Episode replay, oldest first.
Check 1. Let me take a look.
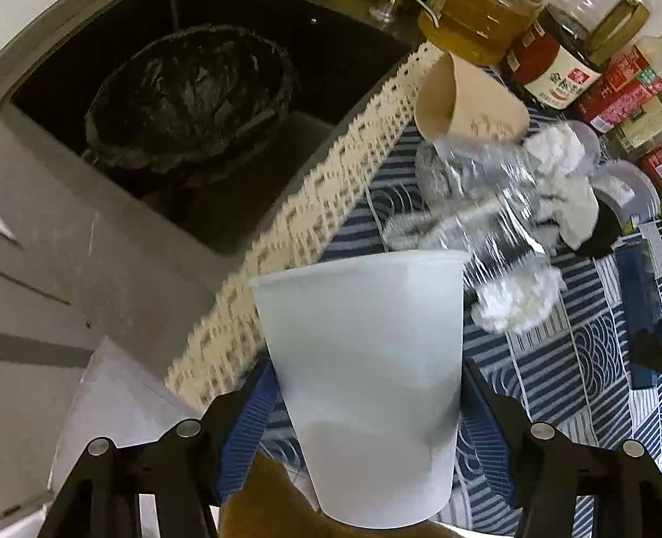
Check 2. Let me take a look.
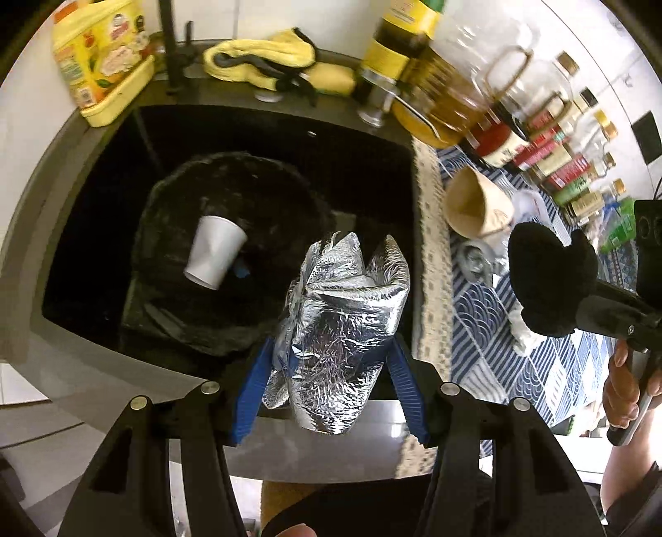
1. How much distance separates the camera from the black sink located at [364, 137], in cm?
29.1 cm
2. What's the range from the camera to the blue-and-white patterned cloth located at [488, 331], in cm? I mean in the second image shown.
25.3 cm
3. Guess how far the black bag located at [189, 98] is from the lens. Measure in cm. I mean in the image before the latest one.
42.0 cm
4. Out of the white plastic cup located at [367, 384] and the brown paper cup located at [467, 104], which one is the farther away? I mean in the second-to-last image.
The brown paper cup
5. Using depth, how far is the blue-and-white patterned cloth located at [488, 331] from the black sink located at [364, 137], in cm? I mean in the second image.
28.3 cm
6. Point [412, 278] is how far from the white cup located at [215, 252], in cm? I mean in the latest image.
23.8 cm
